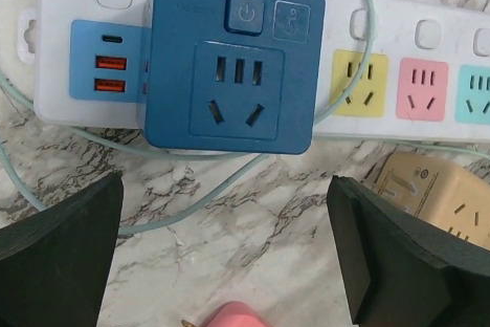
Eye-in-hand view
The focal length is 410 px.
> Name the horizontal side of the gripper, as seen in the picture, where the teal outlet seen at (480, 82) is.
right
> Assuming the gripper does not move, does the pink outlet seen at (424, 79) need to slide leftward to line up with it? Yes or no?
yes
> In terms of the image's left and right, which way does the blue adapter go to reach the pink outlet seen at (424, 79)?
right
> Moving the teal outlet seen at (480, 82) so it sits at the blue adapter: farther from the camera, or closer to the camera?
closer
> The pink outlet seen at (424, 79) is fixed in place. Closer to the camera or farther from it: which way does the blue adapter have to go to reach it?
farther
